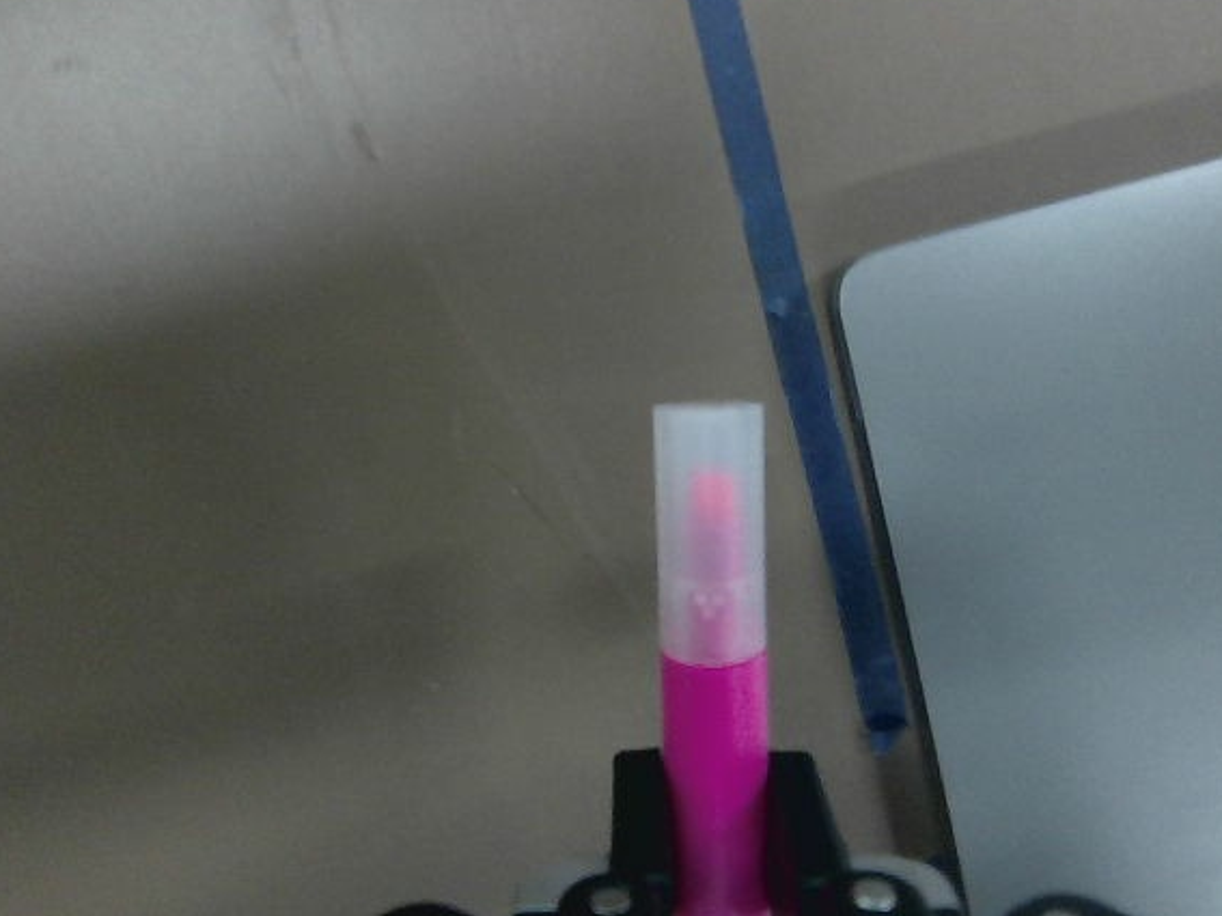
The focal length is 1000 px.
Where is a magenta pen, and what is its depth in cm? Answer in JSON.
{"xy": [707, 445], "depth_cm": 14.1}
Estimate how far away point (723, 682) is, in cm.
14.2
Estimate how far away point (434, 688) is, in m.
0.212
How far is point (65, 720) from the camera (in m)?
0.204
